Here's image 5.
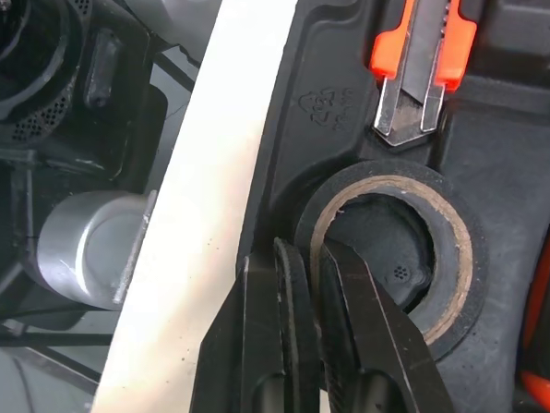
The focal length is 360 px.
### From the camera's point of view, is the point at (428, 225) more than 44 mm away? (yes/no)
Yes.

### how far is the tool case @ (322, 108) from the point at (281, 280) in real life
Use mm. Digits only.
59

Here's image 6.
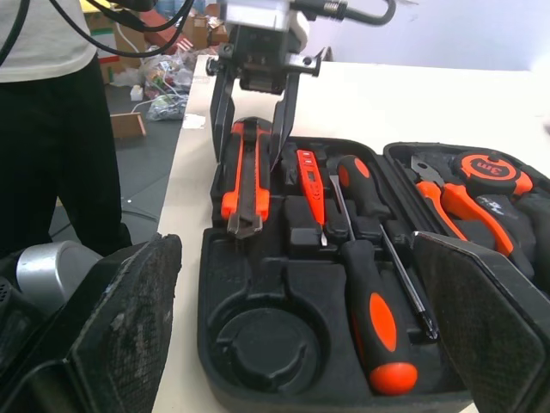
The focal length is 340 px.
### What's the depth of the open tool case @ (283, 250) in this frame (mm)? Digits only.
230

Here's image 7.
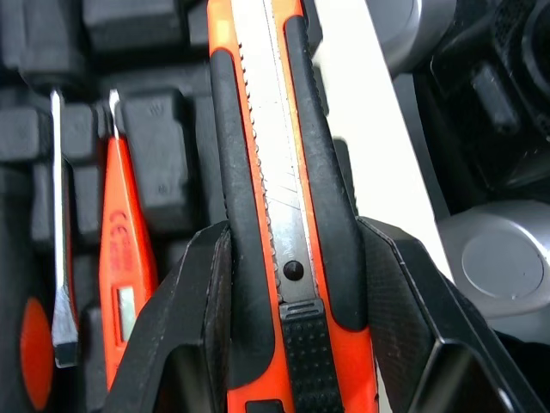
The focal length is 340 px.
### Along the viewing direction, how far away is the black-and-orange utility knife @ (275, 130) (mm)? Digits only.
99

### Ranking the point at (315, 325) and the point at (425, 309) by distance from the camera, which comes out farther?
point at (315, 325)

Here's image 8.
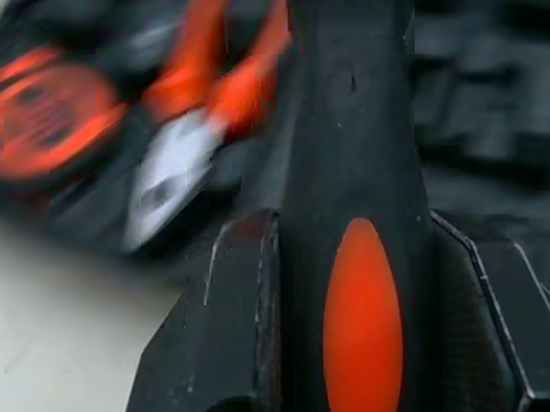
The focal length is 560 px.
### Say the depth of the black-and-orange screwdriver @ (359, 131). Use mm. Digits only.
83

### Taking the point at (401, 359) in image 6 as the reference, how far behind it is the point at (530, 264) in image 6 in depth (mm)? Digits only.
68

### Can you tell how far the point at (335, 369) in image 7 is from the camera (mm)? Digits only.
83

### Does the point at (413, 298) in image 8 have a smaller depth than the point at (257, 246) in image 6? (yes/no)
Yes.

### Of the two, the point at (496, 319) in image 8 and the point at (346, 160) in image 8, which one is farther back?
point at (346, 160) in image 8

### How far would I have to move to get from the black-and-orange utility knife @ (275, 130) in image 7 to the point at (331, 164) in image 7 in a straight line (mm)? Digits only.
19

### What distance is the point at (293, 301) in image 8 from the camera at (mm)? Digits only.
77

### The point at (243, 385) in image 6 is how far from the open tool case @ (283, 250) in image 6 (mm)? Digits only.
93

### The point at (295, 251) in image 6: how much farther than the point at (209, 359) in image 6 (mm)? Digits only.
76

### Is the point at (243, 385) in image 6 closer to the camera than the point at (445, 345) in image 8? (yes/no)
No.

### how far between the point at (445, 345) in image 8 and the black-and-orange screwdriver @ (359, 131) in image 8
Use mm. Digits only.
33

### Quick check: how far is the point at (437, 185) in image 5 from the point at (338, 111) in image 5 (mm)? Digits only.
36

